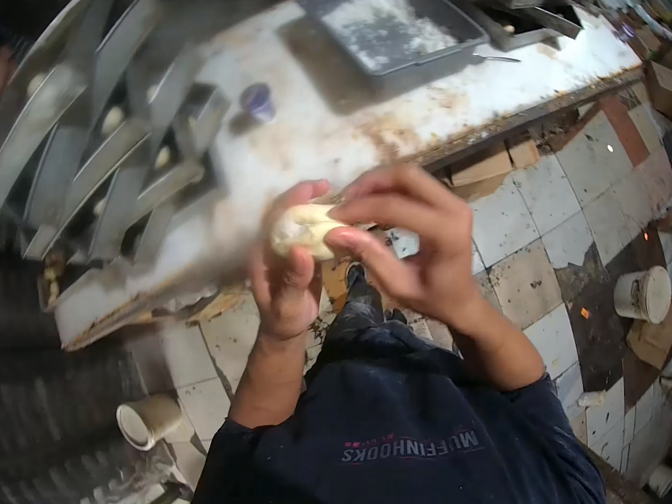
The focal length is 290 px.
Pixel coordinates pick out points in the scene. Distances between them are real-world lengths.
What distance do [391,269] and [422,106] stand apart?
50.2 centimetres

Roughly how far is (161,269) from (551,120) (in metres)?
1.668

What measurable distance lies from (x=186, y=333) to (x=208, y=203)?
1175 millimetres

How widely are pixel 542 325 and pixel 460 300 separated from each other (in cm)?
153.8

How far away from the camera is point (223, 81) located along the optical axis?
2.068 feet

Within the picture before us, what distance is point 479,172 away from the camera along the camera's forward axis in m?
0.841

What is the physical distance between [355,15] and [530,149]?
0.733 m

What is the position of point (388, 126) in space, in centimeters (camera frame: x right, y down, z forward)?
(11.0, -25.8, 55.9)

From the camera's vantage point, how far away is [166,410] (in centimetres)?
139.4

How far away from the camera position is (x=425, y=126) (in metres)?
0.542

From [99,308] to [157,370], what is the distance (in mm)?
1056

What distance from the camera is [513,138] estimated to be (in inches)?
31.25

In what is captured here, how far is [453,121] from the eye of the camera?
0.536 metres

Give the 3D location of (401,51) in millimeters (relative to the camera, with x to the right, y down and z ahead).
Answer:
(164, -480, 569)

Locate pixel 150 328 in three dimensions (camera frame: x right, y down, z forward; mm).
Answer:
(-1134, 477, 1484)

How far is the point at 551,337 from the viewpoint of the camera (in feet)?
4.014

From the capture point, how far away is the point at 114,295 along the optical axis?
2.077 feet

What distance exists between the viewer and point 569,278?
47.68 inches
